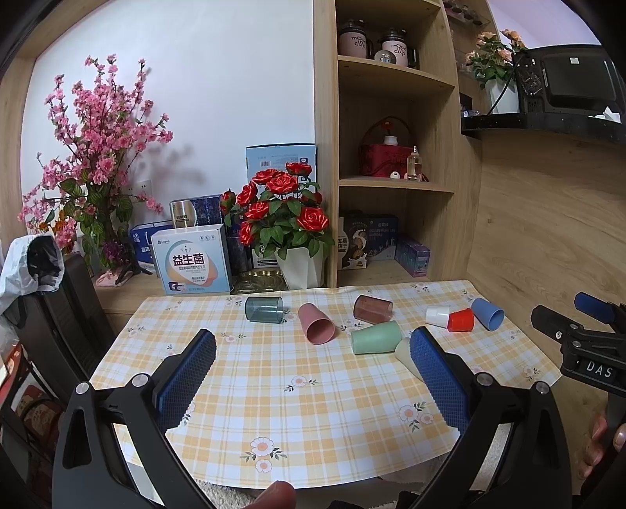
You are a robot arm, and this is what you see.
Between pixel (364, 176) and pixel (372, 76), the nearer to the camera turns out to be pixel (372, 76).
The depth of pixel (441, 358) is 8.1 centimeters.
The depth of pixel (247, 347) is 52.0 centimeters.
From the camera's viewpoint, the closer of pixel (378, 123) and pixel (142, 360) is pixel (142, 360).
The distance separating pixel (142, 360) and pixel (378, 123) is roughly 106.6 centimeters.
